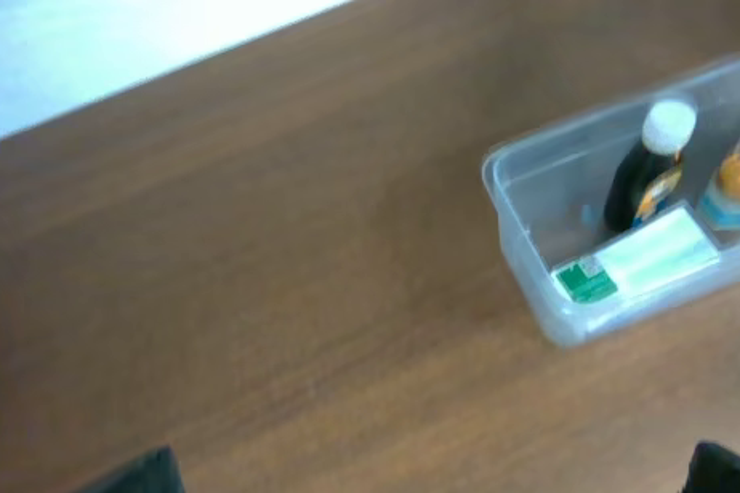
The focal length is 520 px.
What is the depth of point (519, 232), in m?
0.343
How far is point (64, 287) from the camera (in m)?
0.469
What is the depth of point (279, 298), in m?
0.442
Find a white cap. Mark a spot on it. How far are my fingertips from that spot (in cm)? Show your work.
Where the fingertips would meet: pixel (433, 474), depth ≈ 9.5 cm
White cap: pixel (670, 120), depth ≈ 33.6 cm
Ahead = object depth - fingertip depth = 33.6 - 9.5 = 24.1 cm
Right of the fingertips ≈ 15.1 cm
Down from the fingertips ≈ -14.4 cm
Distance = sqrt(ahead^2 + right^2 + down^2) = sqrt(24.1^2 + 15.1^2 + (-14.4)^2) = 31.9 cm
